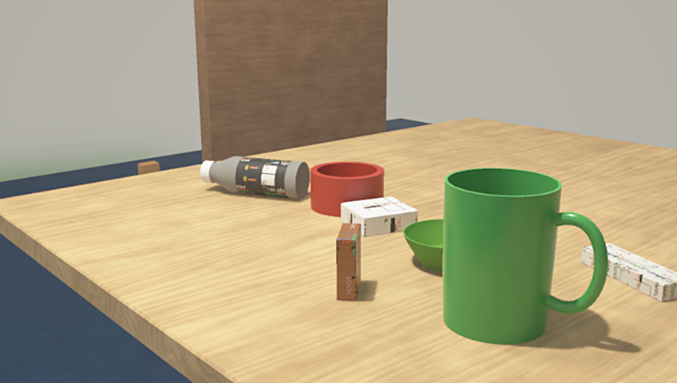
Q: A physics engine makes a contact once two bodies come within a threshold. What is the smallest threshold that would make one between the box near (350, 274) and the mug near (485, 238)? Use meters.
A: 0.08 m.
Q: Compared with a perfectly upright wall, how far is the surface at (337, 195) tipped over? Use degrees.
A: 0°.
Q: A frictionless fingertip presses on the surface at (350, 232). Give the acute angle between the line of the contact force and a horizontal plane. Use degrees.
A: 90°.
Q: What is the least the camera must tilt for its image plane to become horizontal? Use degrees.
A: 75°.
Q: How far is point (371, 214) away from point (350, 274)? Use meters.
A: 0.19 m.
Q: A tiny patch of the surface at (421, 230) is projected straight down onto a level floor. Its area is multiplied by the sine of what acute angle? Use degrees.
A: 28°.
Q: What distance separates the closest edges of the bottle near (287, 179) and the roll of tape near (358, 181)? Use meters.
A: 0.02 m.
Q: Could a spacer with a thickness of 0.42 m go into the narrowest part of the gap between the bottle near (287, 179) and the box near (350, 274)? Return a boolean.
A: False
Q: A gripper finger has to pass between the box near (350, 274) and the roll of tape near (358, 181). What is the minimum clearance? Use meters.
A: 0.20 m.
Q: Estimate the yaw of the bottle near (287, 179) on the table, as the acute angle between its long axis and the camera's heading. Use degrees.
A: 70°.
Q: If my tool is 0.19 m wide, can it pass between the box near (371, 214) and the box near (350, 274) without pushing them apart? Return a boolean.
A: False
